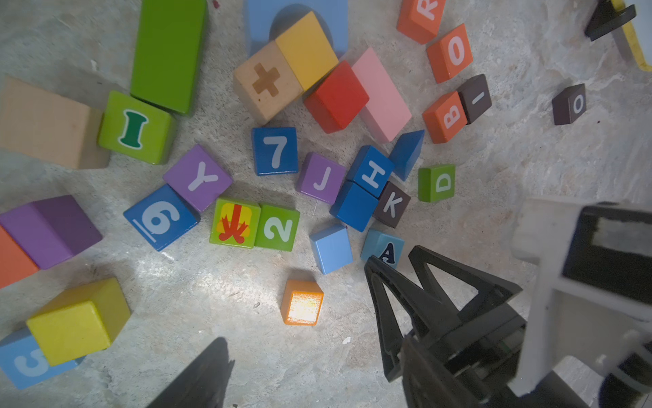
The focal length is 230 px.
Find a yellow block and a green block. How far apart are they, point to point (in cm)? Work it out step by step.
Yellow block: at (75, 326), depth ≈ 12.3 cm
Green block: at (173, 20), depth ≈ 12.2 cm
Difference in the image plane ≈ 16.3 cm
Depth difference = 12.3 - 12.2 = 0.1 cm
Total distance = sqrt(difference in the image plane^2 + depth difference^2) = sqrt(16.3^2 + 0.1^2) = 16.3 cm
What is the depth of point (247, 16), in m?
0.12
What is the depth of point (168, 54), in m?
0.12
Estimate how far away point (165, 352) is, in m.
0.17
